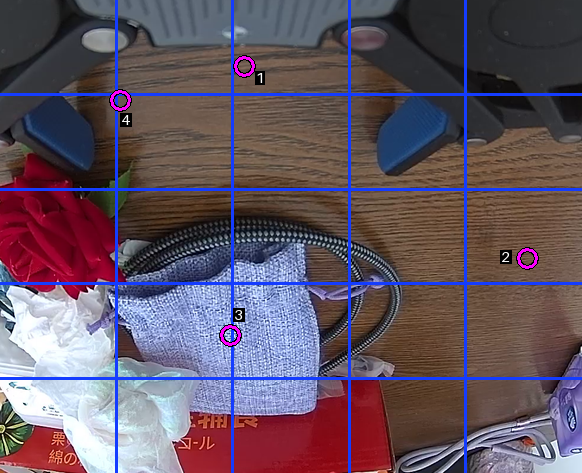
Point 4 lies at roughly 14 cm from the camera.
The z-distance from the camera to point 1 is 14 cm.
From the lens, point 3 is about 20 cm away.
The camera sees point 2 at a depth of 22 cm.
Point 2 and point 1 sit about 18 cm from each other.
